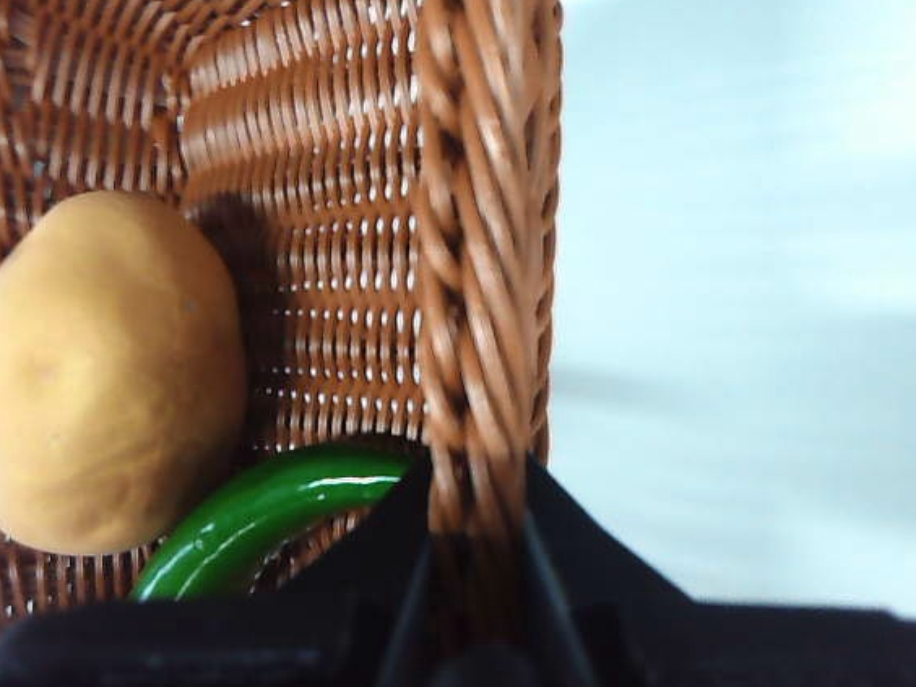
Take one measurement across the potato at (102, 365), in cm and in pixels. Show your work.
Actual span ≈ 8.8 cm
Edge pixels: (102, 192), (102, 553)
Span in the image = 553 - 192 = 361 px
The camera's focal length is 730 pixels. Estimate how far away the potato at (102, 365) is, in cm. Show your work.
Distance from the camera = focal length * actual span / span in the image = 730 * 8.8 / 361 = 17.8 cm
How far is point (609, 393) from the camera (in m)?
0.30
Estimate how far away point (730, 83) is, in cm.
31.0
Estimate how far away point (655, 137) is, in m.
0.32
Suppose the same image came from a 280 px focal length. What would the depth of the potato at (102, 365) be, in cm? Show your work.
Distance from the camera = focal length * actual span / span in the image = 280 * 8.8 / 361 = 6.8 cm
